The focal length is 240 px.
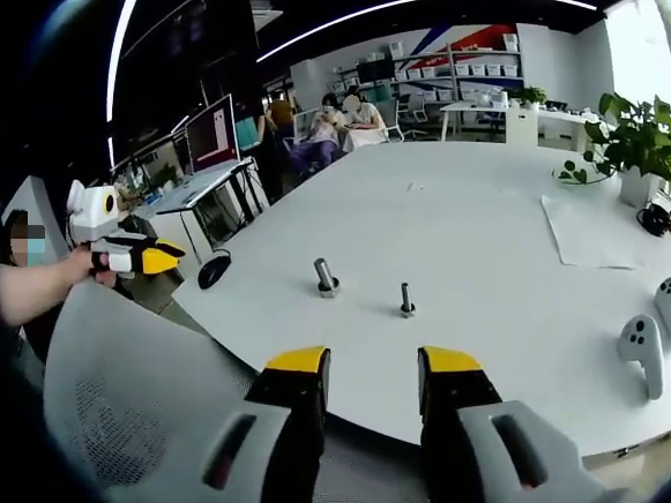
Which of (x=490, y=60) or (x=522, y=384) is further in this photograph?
(x=490, y=60)

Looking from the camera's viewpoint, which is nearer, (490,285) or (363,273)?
(490,285)

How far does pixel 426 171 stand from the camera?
29.52 inches

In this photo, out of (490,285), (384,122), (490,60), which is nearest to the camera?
(490,285)

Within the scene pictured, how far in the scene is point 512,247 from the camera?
0.36 m

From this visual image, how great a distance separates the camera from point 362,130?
268.1 cm

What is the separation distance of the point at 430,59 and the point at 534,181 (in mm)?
5714

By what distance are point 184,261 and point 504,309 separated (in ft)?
7.43

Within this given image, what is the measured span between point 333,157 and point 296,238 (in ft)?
8.20

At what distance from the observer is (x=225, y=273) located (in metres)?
0.56

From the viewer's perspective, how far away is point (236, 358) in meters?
0.36

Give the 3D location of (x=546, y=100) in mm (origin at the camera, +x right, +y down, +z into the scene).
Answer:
(3010, -2218, 1999)

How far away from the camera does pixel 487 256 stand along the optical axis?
36.6cm

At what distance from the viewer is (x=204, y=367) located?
1.088ft

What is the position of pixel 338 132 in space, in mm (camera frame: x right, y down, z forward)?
(15, -1580, 2961)

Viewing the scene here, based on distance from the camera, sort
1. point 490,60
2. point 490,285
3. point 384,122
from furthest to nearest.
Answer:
point 490,60, point 384,122, point 490,285

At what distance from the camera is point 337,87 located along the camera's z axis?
17.753 feet

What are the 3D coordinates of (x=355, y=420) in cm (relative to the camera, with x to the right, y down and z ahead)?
(1.6, 19.2, 22.8)

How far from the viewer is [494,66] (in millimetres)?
3157

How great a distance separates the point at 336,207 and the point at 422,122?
4969mm

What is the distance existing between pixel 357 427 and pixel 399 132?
3.26 metres

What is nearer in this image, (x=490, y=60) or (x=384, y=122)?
(x=384, y=122)

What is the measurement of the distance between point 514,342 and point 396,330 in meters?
0.16
